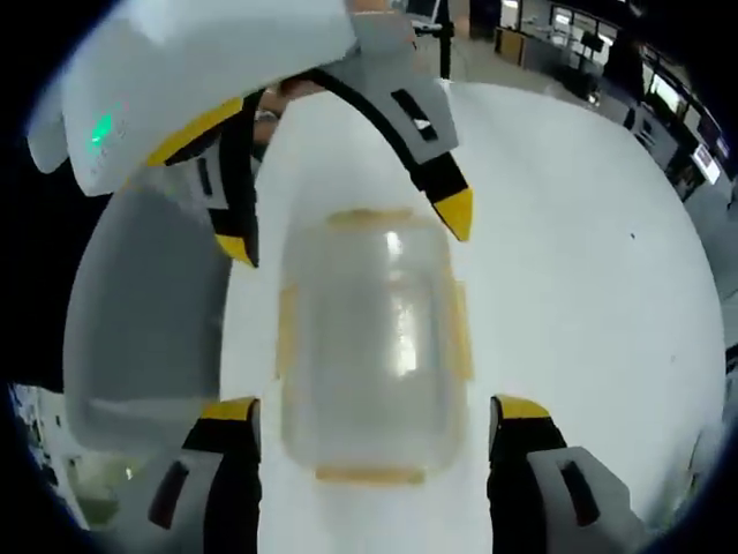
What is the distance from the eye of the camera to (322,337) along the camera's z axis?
214 millimetres

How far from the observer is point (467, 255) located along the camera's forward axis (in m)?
0.23

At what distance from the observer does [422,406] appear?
180 millimetres

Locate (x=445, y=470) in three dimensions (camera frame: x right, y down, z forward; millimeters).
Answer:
(61, 155, 154)

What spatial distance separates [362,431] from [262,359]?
0.12 metres

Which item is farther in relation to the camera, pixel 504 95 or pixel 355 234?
pixel 504 95

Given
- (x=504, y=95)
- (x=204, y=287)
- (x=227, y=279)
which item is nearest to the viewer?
(x=204, y=287)

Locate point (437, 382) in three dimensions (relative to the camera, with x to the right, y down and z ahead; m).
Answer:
(0.054, 0.082, 0.187)

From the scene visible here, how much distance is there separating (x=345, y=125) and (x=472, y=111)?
240 mm

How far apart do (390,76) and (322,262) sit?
19.9 cm

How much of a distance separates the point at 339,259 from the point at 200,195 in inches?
6.30

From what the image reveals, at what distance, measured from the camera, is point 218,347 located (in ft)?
0.79

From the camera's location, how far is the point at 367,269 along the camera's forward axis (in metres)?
0.24

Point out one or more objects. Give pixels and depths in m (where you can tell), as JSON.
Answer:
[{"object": "container", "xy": [375, 346], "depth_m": 0.205}, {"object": "chair", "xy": [140, 313]}]

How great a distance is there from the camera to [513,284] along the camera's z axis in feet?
0.69

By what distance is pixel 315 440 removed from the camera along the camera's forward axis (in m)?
0.18

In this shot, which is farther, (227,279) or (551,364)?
(227,279)

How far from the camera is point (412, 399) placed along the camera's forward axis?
0.18 metres
